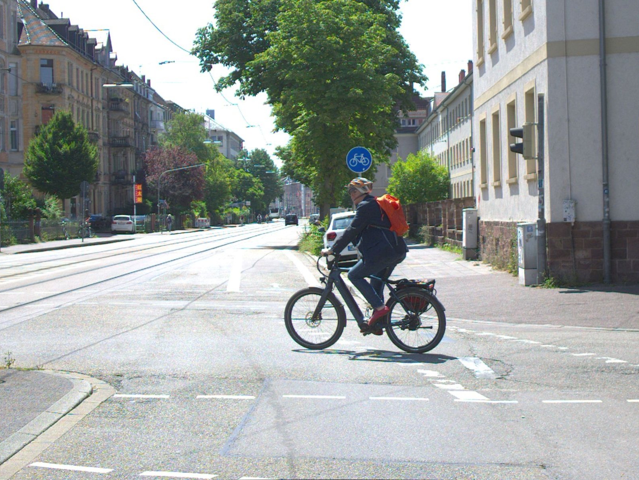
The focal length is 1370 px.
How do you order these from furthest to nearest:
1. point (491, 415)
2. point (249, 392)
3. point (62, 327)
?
point (62, 327) > point (249, 392) > point (491, 415)

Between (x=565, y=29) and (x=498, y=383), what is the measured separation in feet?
39.1

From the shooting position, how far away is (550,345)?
51.1 ft

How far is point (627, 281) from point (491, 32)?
12.5 m

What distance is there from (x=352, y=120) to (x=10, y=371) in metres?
38.7

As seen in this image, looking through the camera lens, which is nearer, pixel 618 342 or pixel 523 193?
pixel 618 342

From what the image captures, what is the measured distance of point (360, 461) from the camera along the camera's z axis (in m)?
8.60

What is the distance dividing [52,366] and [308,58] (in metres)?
40.7

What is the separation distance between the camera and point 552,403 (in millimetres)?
11281

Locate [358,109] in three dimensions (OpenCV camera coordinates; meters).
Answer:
(1.45, -4.78, 50.61)

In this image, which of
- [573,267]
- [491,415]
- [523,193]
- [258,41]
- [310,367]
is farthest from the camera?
[258,41]

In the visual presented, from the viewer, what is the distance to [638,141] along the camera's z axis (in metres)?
22.8

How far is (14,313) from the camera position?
68.5 ft

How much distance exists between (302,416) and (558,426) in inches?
75.2

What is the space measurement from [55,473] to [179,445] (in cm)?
111

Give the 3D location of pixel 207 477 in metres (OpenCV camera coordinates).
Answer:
(-0.66, 1.38, 8.02)

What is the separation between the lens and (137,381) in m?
12.2

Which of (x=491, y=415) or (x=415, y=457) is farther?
(x=491, y=415)

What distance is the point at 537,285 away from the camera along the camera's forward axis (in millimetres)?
23805

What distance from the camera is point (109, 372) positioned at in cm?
1261

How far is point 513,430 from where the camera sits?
9856 mm

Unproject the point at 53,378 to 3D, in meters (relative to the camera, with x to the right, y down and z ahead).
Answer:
(-2.33, 1.21, 12.01)

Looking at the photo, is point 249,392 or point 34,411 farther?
point 249,392
